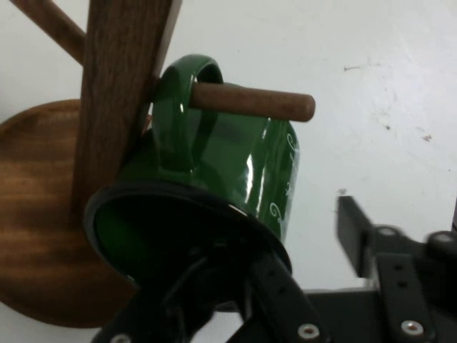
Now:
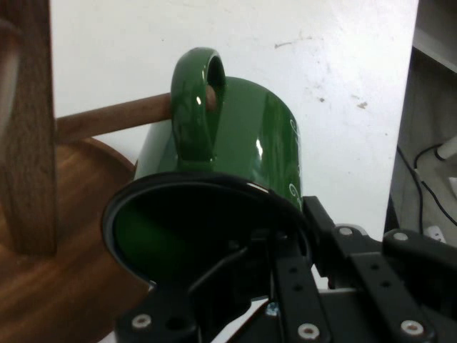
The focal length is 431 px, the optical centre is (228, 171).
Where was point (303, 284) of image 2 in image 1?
on the gripper
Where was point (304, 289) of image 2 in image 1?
on the gripper
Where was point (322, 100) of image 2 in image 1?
[388, 128]
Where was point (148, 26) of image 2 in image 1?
[225, 35]
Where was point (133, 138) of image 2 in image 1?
hidden
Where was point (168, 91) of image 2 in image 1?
hidden
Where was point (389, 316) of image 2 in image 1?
on the gripper
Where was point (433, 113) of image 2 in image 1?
out of view
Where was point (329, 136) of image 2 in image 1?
[393, 165]
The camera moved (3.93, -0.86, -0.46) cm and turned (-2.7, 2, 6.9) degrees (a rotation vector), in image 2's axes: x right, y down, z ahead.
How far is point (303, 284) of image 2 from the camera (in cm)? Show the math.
Same point in image 1: it moves with the camera, so can't triangulate
Depth ≈ 11.6 cm
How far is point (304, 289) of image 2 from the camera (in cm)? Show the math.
Same point in image 1: it moves with the camera, so can't triangulate
Depth ≈ 11.3 cm
